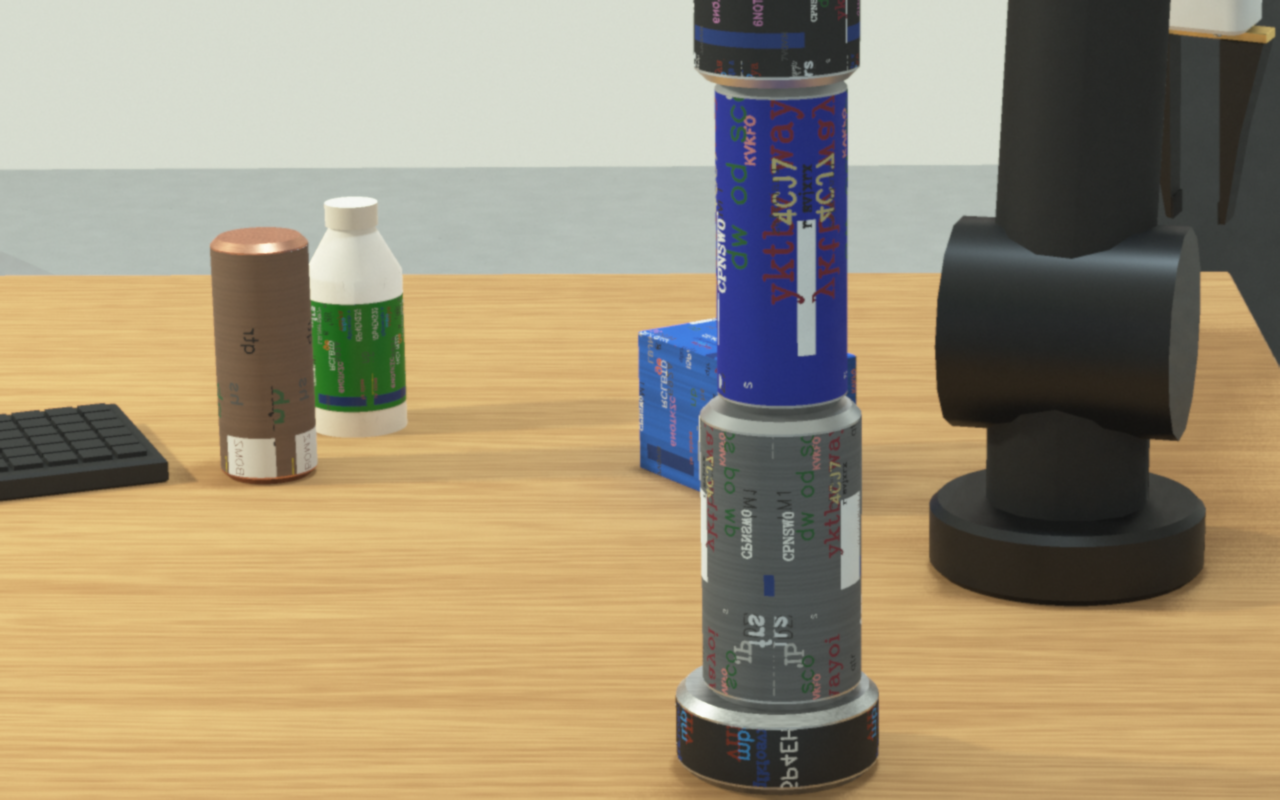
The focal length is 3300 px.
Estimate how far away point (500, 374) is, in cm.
202.4
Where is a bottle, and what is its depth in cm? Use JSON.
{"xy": [357, 325], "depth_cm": 187.3}
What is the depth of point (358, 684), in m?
1.488
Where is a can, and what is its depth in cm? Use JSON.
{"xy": [781, 555], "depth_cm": 132.6}
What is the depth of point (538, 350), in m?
2.081
